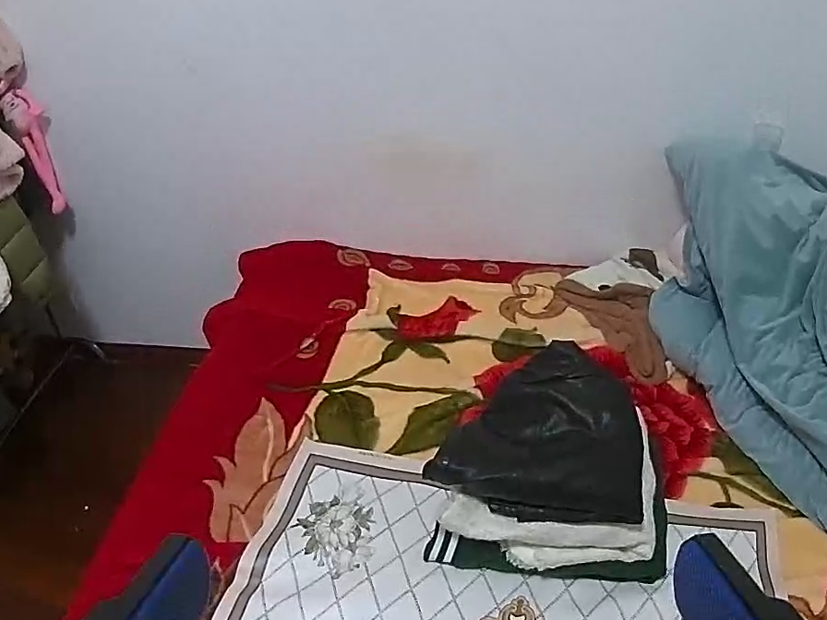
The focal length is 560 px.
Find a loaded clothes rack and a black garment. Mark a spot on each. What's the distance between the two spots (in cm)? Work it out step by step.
Loaded clothes rack: pixel (72, 343), depth ≈ 175.9 cm
Black garment: pixel (554, 447), depth ≈ 73.2 cm
Difference in the image plane ≈ 149.6 cm
Depth difference = 175.9 - 73.2 = 102.7 cm
Total distance = √(difference in the image plane² + depth difference²) = √(149.6² + 102.7²) = 181.5 cm
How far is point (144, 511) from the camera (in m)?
0.823
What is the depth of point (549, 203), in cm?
123.8
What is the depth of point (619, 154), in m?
1.129
